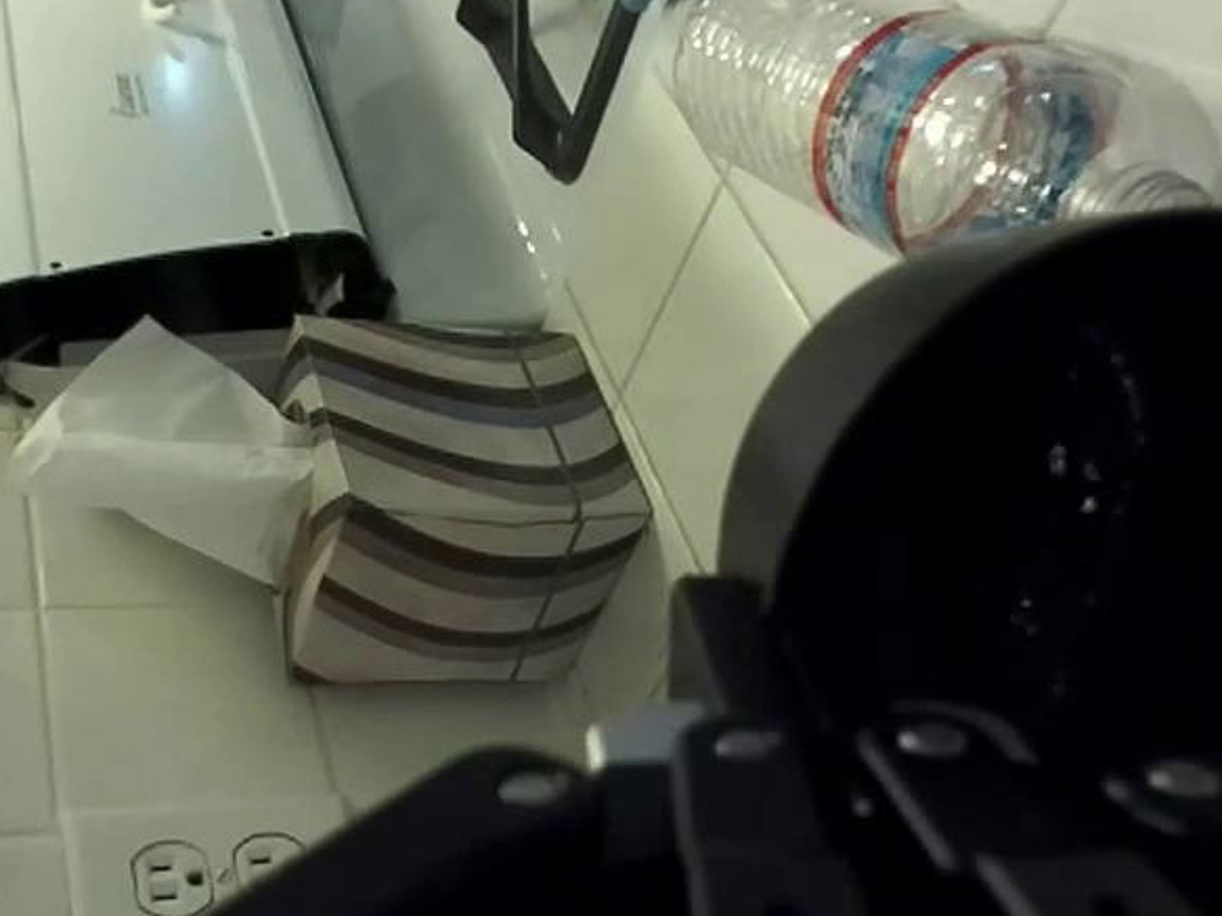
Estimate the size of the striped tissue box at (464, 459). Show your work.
True size ≈ 14.8 cm
Endpoints: (463, 334), (466, 680)
Size in the image = √((466 - 463)² + (680 - 334)²) = 346 px
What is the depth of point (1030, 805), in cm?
11.6
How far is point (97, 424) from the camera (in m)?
0.631
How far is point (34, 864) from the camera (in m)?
0.565
